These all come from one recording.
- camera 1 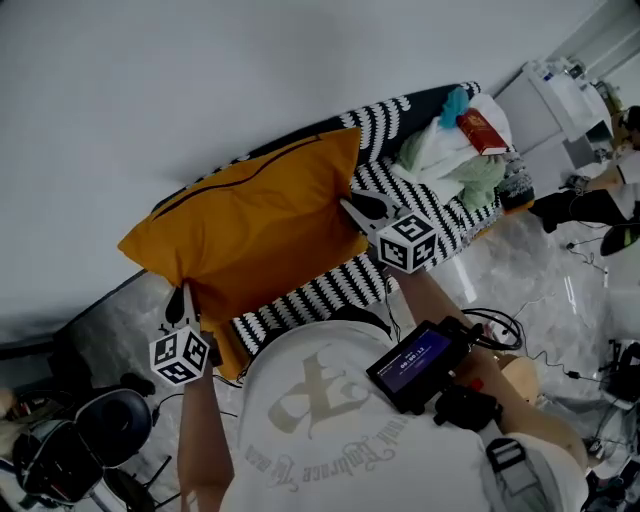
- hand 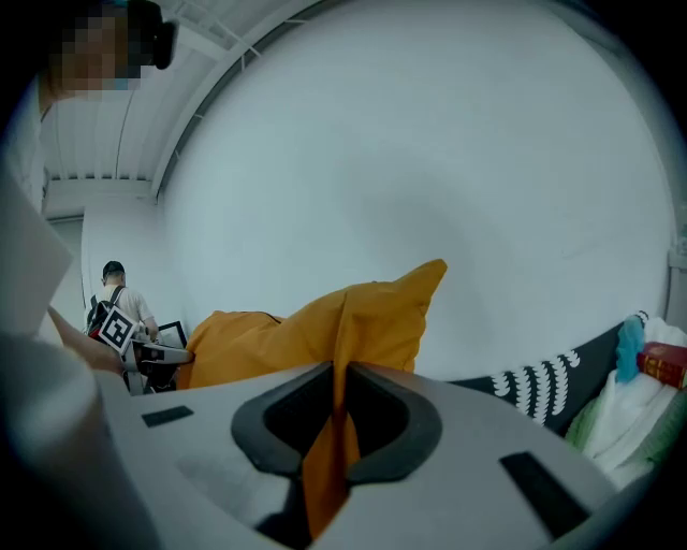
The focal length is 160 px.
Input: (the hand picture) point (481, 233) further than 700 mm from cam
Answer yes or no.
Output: no
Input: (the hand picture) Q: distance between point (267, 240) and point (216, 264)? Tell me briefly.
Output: distance from point (267, 240) to point (216, 264) is roughly 467 mm
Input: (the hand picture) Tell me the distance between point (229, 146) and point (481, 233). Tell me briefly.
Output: The 3D distance between point (229, 146) and point (481, 233) comes to 1185 mm.
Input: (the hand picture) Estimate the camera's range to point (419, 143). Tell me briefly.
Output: The distance from the camera to point (419, 143) is 326 mm.
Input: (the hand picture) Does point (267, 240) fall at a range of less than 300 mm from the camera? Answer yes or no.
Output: no
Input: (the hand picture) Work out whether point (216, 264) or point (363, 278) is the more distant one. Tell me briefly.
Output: Comparing point (363, 278) and point (216, 264), the more distant object is point (216, 264).
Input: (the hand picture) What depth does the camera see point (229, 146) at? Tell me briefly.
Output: The camera is separated from point (229, 146) by 636 mm.
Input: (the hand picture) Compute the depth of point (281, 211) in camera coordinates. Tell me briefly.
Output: Point (281, 211) appears at a camera distance of 535 mm.
